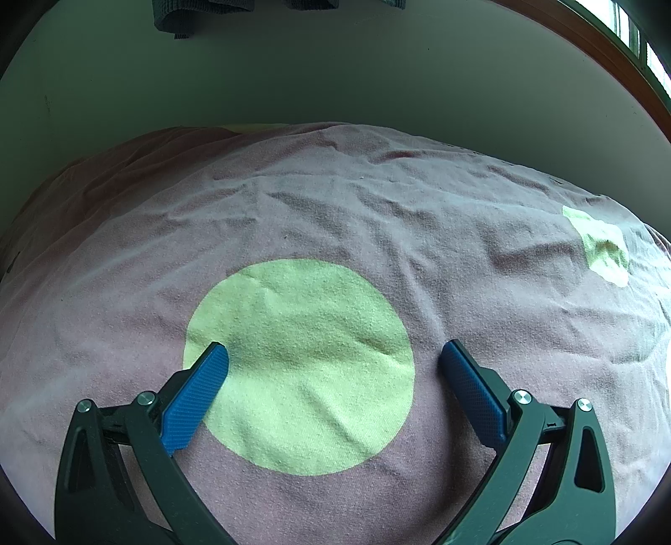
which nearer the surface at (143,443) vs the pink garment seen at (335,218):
surface at (143,443)
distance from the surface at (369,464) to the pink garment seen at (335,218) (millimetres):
116
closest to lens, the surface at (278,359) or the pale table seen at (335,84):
surface at (278,359)
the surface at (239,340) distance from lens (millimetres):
100
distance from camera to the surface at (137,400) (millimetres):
57
